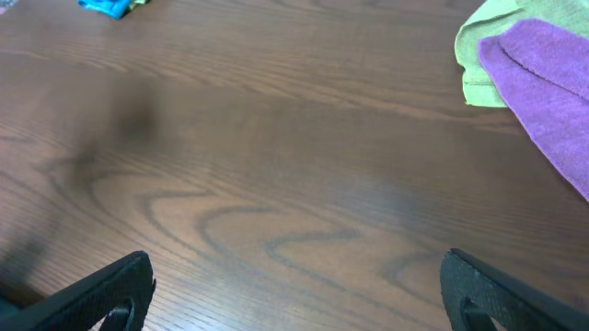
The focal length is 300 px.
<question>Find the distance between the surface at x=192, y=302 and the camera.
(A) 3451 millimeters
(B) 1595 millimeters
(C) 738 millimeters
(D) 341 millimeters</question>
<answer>D</answer>
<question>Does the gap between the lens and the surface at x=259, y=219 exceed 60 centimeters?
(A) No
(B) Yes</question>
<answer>A</answer>
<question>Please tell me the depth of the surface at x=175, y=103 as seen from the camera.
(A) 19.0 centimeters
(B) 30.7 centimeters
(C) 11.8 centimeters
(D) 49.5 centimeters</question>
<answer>D</answer>
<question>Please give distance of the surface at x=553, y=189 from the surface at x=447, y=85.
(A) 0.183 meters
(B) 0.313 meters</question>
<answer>A</answer>
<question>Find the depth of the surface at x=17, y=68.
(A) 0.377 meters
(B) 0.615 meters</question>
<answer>B</answer>
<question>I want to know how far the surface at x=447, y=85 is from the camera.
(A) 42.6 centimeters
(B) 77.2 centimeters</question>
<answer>A</answer>
